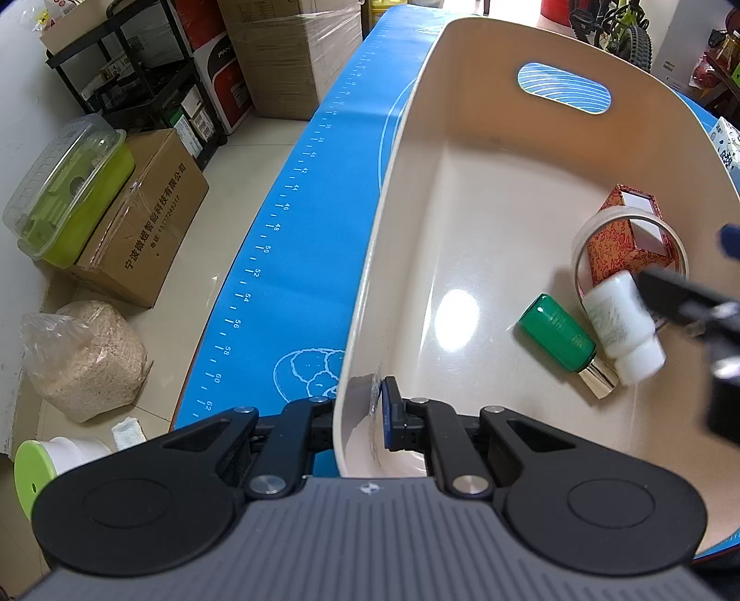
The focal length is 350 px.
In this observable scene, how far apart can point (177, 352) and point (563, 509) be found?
78.0 centimetres

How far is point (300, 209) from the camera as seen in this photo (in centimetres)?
24.7

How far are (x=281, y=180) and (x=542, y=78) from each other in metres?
0.336

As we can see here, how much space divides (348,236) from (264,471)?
19.2 cm

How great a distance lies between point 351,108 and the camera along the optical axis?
29.3cm

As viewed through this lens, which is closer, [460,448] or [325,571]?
[325,571]

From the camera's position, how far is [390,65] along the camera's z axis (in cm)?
32.5

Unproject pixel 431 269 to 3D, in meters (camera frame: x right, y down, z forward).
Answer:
(0.038, -0.022, 0.220)

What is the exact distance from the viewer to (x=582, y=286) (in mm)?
211

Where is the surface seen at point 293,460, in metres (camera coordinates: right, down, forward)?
(-0.016, 0.032, 0.065)

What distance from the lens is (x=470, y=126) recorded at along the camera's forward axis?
9.94 inches

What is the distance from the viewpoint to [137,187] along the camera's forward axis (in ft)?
1.902

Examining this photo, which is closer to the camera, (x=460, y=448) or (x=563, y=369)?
(x=460, y=448)

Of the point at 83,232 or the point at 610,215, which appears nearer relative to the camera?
the point at 610,215

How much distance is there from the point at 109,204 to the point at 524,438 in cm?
80.6

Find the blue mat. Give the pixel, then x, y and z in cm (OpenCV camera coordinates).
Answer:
(296,222), at (-5.6, -5.9, 24.3)

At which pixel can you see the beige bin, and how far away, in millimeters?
(462, 139), 259 millimeters

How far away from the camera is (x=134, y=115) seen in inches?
23.88

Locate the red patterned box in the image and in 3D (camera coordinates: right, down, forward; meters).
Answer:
[624, 236], at (0.158, -0.042, 0.171)

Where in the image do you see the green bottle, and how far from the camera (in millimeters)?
(557, 333), 184 millimeters

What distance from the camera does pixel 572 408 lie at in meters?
0.181
